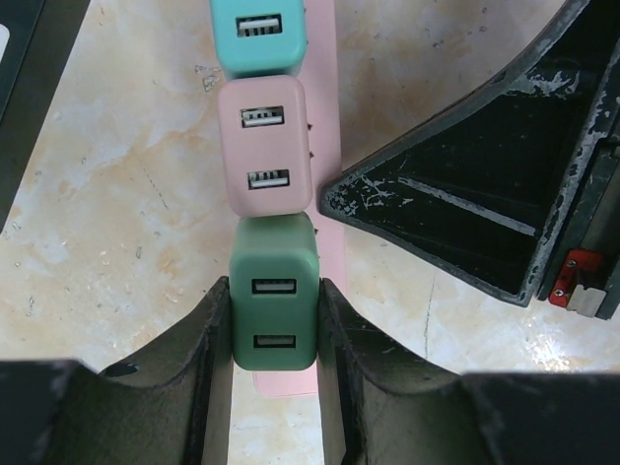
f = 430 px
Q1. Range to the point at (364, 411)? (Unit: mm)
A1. 62 mm

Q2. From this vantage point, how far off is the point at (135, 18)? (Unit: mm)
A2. 176 mm

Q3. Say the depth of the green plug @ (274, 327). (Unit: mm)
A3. 120 mm

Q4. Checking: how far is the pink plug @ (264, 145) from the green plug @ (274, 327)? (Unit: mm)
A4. 52 mm

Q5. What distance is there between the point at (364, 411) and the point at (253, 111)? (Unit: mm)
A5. 87 mm

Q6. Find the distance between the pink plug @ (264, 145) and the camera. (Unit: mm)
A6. 122 mm

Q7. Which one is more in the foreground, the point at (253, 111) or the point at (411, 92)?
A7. the point at (253, 111)

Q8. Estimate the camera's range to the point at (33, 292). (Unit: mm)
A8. 198 mm

